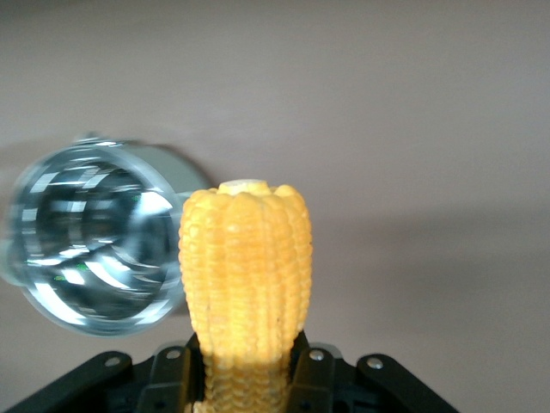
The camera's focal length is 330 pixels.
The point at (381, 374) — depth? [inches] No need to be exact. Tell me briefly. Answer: The point at (381, 374) is at a depth of 4 in.
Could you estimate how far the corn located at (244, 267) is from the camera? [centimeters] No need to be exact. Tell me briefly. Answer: Measured from the camera, the corn located at (244, 267) is 11 cm away.
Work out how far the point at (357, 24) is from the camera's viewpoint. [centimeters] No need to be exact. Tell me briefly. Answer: The point at (357, 24) lies at roughly 44 cm from the camera.
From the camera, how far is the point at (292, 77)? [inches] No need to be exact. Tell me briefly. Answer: The point at (292, 77) sits 18 in from the camera.
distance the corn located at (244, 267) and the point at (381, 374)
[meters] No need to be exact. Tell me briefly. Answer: The straight-line distance between the corn located at (244, 267) and the point at (381, 374) is 0.05 m.
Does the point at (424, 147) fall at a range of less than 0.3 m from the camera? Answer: no
